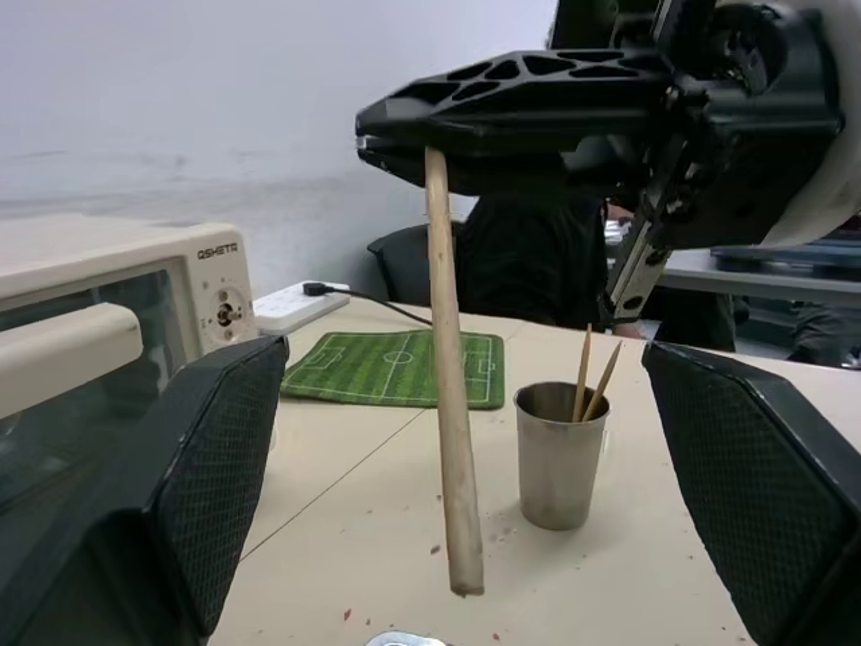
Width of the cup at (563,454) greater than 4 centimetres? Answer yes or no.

Yes

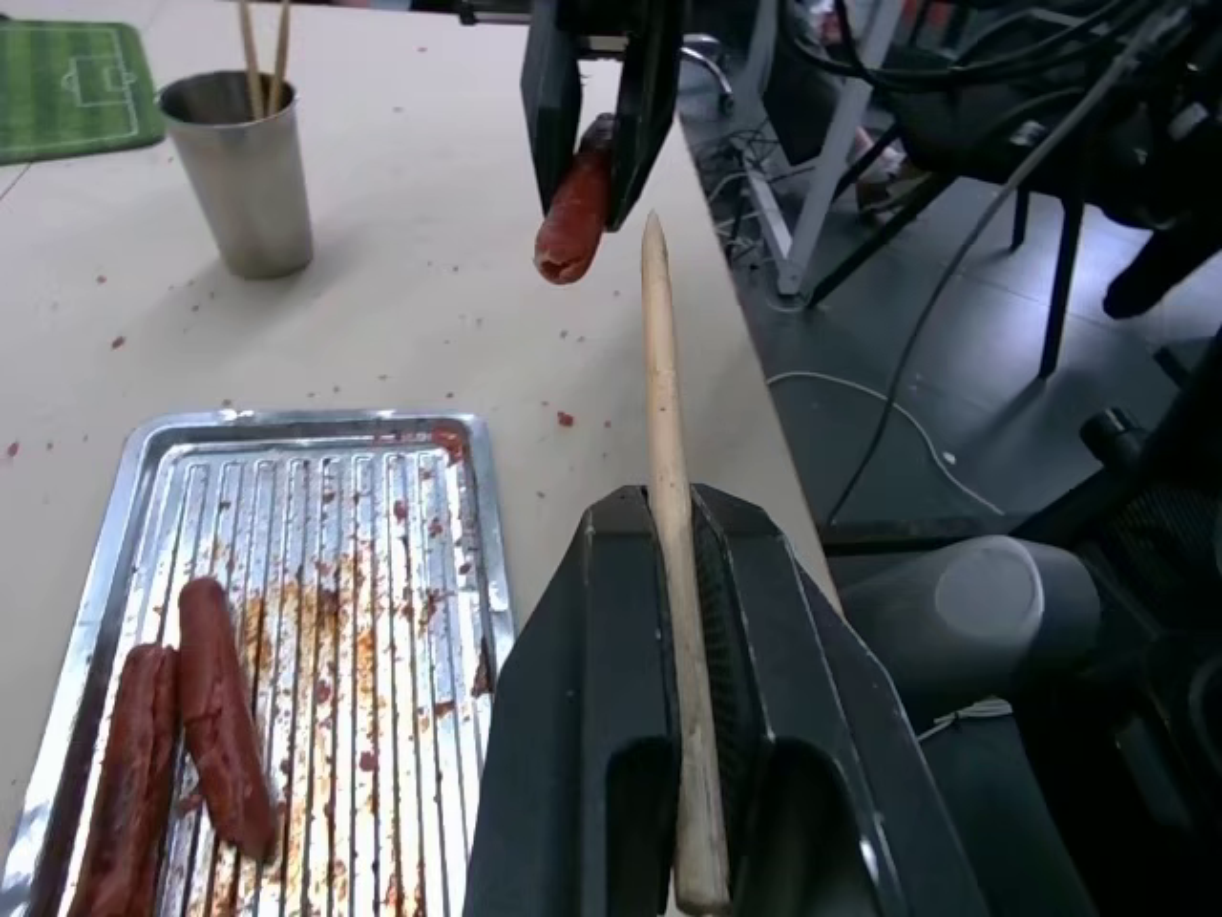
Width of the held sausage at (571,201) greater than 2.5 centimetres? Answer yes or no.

No

